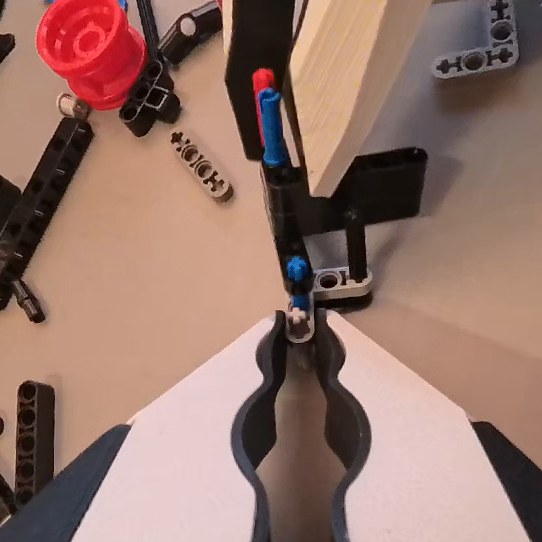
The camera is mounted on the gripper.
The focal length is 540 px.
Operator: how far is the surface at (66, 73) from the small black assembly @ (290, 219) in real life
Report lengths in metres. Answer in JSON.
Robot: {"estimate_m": 0.101}
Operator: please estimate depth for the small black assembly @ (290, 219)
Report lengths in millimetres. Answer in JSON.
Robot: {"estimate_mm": 138}
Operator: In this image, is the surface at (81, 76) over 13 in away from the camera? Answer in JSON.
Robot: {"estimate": false}
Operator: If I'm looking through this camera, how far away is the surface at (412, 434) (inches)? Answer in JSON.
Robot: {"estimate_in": 3.4}
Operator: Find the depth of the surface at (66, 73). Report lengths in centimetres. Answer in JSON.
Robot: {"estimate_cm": 19.3}
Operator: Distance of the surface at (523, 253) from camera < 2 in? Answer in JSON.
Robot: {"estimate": false}
